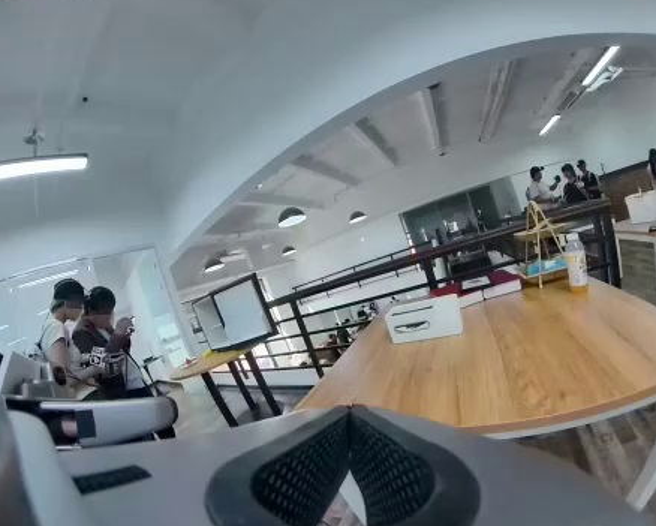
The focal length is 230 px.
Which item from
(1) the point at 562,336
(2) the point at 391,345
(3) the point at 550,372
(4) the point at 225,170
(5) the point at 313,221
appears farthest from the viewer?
(5) the point at 313,221

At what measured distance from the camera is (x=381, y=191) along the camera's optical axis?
633.9 cm

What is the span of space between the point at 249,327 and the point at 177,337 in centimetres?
246.1

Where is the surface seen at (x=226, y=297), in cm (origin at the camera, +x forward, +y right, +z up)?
(155.9, -72.7, -23.2)

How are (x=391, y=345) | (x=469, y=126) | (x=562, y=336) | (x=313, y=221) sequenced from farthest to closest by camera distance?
(x=313, y=221), (x=469, y=126), (x=391, y=345), (x=562, y=336)

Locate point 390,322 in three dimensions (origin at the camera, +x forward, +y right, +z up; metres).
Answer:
(0.745, 0.215, -0.207)

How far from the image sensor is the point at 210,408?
236.1cm

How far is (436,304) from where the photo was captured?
2.270ft

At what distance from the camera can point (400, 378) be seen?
1.697ft

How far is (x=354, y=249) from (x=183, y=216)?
16.099ft

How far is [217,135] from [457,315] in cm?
282.7

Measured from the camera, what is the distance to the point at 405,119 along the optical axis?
4284 mm

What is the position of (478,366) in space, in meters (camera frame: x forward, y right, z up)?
(0.427, 0.355, -0.238)

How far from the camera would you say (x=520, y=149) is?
4.47 m

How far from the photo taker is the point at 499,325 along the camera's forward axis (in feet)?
1.83

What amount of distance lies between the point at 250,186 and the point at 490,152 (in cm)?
601.9

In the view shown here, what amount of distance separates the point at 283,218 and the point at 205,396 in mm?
3106

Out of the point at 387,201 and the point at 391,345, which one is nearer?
the point at 391,345

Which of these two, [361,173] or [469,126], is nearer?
[469,126]

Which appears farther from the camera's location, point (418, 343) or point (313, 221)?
point (313, 221)

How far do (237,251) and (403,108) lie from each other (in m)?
5.37

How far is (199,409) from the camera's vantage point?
7.853ft

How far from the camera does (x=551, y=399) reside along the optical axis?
0.23 meters
